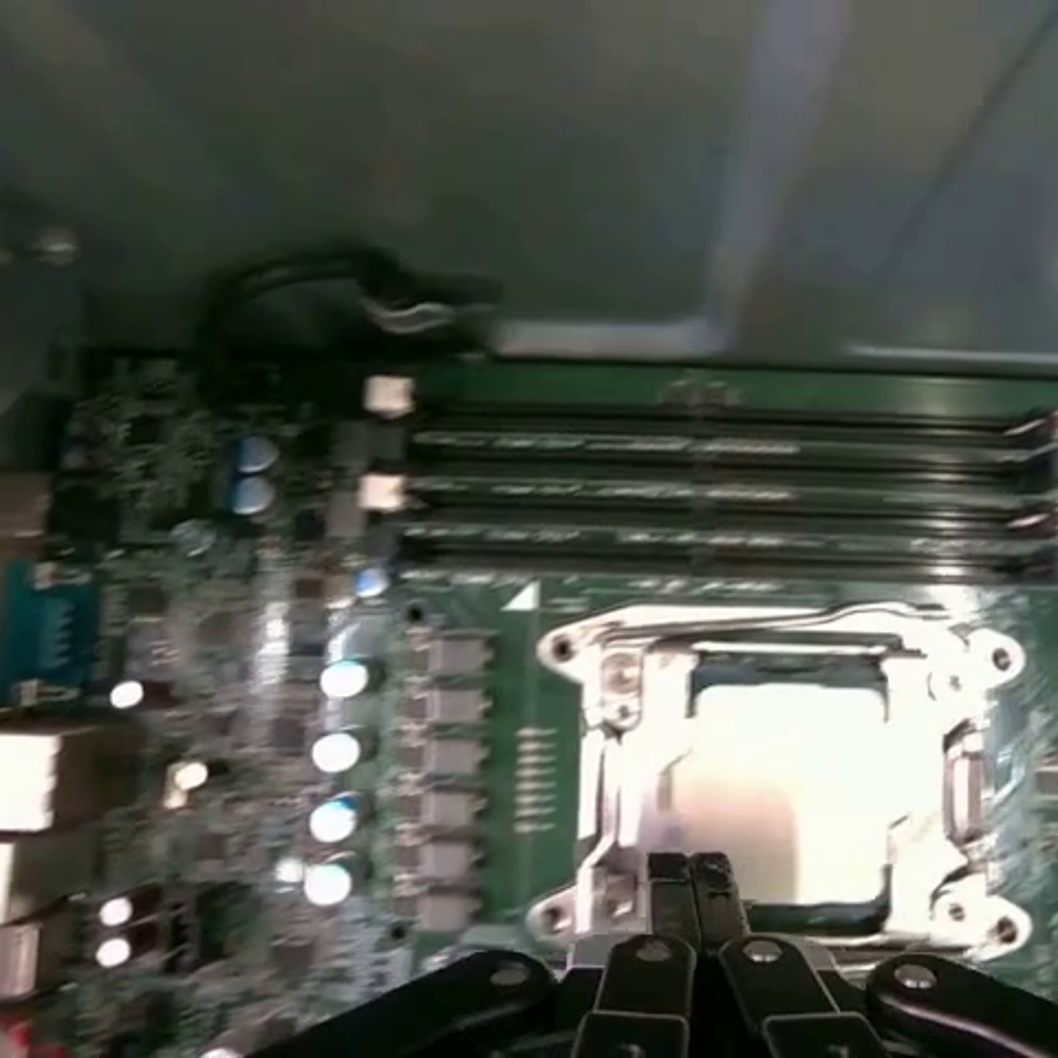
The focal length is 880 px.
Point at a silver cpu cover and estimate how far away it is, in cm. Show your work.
Location: (807, 743)
Edges: (580, 782), (986, 782)
Apparent span = 986 - 580 = 406 px
Real span ≈ 8.4 cm
Depth = focal length × real span / apparent span = 880 × 8.4 / 406 = 18.2 cm
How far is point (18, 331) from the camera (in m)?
0.142
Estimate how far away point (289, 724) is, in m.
0.185
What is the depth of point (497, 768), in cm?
18.4
